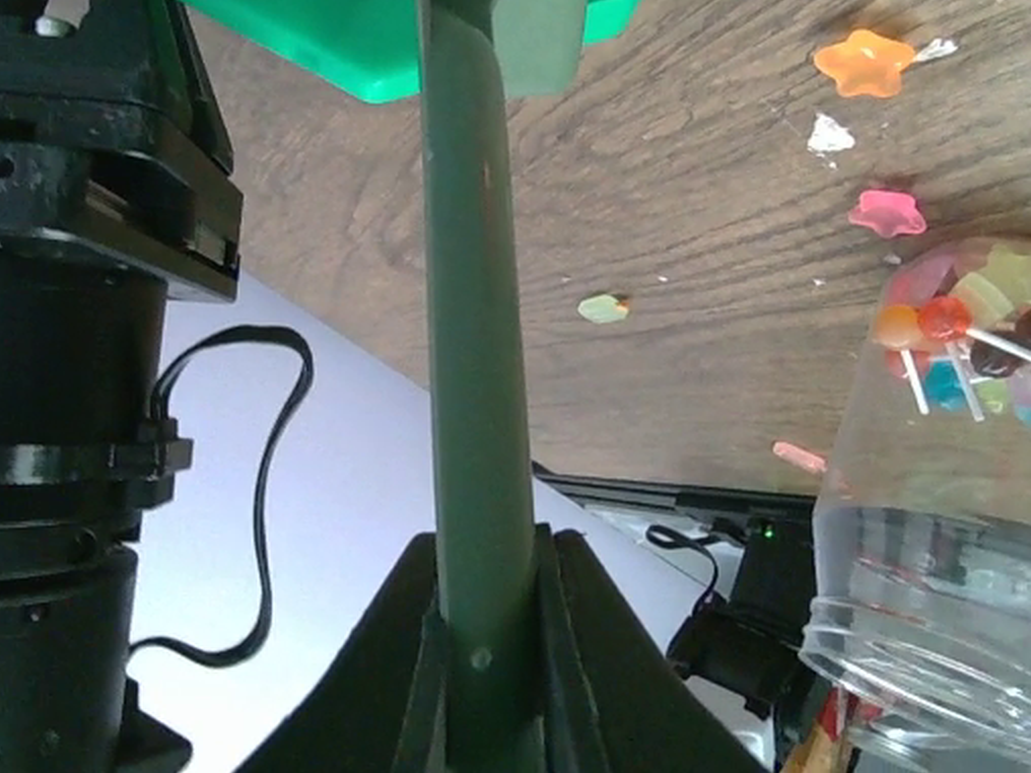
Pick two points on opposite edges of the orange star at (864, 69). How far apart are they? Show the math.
Physical span ≈ 1.6 cm
Edges: (864, 31), (864, 94)
Span in the image = 94 - 31 = 63 px
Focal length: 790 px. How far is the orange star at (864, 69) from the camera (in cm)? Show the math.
Distance = focal length · physical span / span in the image = 790 · 1.6 / 63 = 20.1 cm
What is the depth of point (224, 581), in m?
0.651
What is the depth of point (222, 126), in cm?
18.4
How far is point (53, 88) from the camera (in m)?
0.133
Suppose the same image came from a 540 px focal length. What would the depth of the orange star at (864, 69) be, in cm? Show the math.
Distance = focal length · physical span / span in the image = 540 · 1.6 / 63 = 13.7 cm
